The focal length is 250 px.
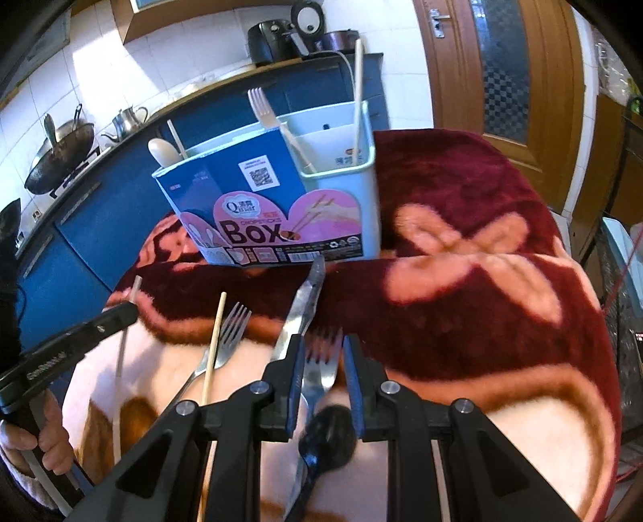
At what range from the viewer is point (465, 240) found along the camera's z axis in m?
0.200

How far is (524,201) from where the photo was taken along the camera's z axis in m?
0.189

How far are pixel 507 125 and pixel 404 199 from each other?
1.253m

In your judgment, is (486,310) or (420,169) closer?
(486,310)

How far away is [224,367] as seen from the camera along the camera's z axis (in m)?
0.159

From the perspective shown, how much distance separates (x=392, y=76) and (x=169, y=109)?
1210mm

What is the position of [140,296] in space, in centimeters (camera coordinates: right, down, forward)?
(-22.0, 2.2, 23.9)

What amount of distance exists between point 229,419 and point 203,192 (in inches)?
6.10

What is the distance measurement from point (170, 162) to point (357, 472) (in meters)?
0.287

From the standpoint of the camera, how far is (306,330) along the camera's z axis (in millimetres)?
165

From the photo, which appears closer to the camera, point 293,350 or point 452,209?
point 293,350

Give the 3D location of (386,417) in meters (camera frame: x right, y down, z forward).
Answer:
(0.021, 0.045, 0.069)

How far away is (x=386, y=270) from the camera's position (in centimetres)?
18.0

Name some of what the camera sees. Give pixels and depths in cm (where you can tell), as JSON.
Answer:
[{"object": "white spoon", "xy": [160, 151], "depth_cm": 18.0}, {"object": "black spoon", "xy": [327, 438], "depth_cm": 11.0}, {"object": "wok", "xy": [56, 161]}, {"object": "kettle", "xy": [128, 119]}, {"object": "fork", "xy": [321, 363], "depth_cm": 13.8}, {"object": "knife", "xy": [301, 305], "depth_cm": 17.1}]

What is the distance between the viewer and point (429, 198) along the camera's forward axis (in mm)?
226

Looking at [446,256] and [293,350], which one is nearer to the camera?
[293,350]

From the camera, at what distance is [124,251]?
526 millimetres

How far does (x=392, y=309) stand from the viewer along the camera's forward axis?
15.9cm
